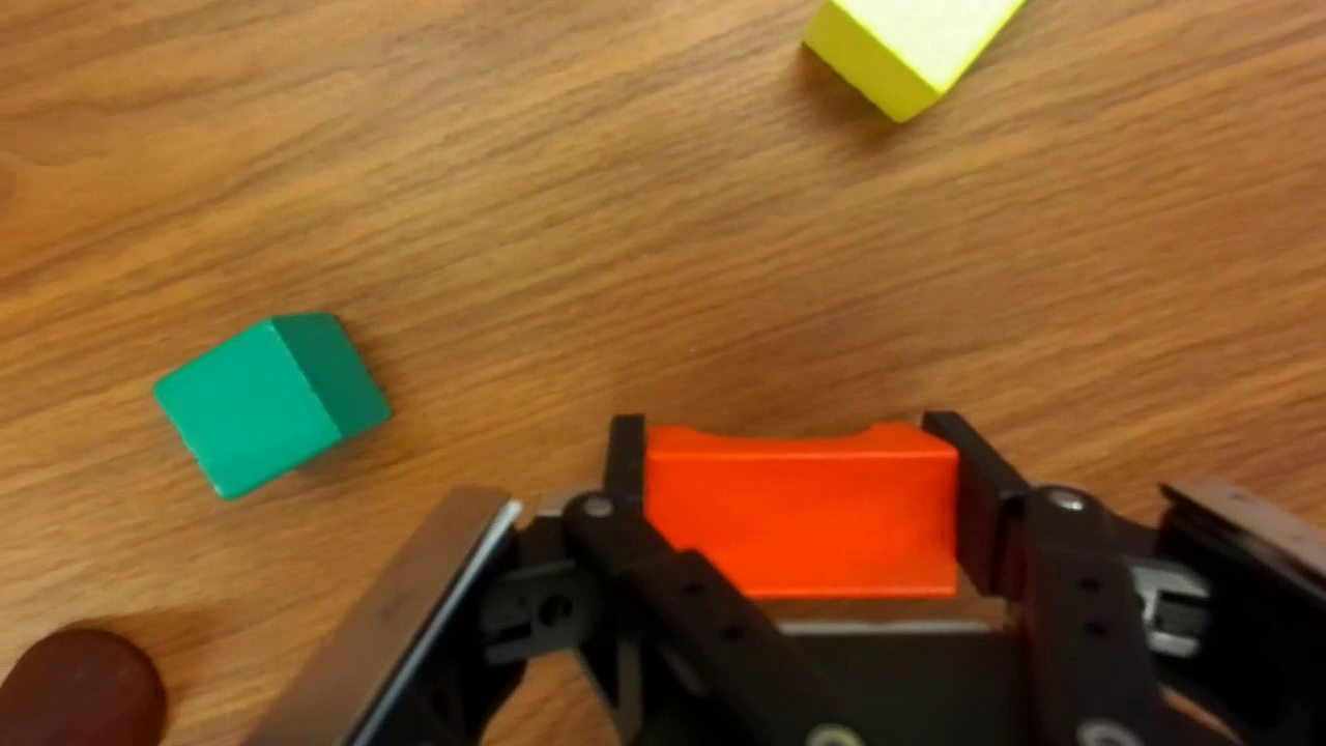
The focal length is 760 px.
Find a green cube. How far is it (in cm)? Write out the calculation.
Pixel: (255, 410)
Opposite edges: (234, 335), (306, 461)
Size in pixels = √((306 - 234)² + (461 - 335)²) = 145 px
Real size ≈ 2.8 cm
Distance = focal length × real size / size in pixels = 760 × 2.8 / 145 = 14.7 cm
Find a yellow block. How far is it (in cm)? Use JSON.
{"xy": [906, 51], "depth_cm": 14.0}
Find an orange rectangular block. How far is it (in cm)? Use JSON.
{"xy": [803, 518], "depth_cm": 14.3}
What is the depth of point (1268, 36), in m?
0.163
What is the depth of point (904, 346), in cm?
17.6
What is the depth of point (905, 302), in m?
0.174
